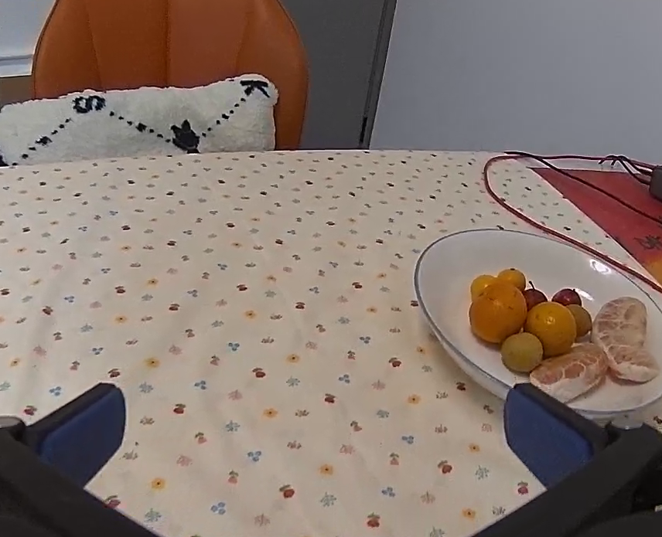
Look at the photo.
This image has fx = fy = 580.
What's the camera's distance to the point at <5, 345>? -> approximately 12.6 inches
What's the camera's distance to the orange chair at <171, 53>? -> approximately 36.8 inches
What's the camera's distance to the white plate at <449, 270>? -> approximately 16.9 inches
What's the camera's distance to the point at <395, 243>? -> approximately 19.7 inches
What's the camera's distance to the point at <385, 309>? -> approximately 16.4 inches
